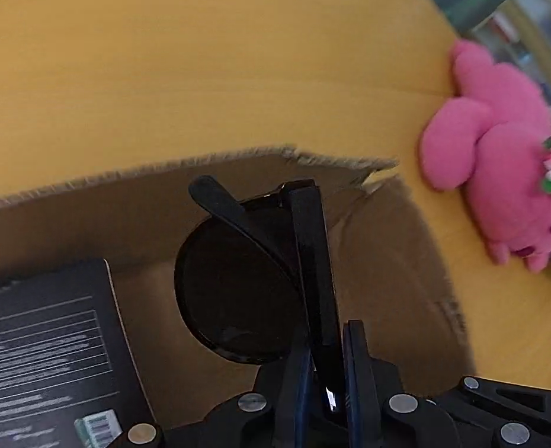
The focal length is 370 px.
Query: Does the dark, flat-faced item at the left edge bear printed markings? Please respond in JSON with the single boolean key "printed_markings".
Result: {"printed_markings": true}
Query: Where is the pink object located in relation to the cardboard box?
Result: The pink object is next to the cardboard box, on its right.
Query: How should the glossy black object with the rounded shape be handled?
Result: Grip gently; avoid scratching its surface.
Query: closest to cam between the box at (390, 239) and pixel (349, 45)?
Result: the box at (390, 239)
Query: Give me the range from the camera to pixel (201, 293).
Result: 0.122 m
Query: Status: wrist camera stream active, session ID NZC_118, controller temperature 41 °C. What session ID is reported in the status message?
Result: NZC_118
